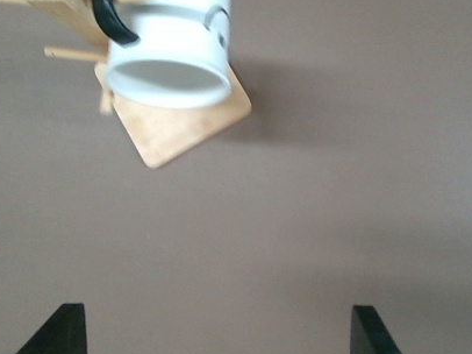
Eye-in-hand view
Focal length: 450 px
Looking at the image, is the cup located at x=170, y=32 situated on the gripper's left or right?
left
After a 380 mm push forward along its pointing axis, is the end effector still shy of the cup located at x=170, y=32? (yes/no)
no
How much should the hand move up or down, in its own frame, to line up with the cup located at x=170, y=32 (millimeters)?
up 135 mm
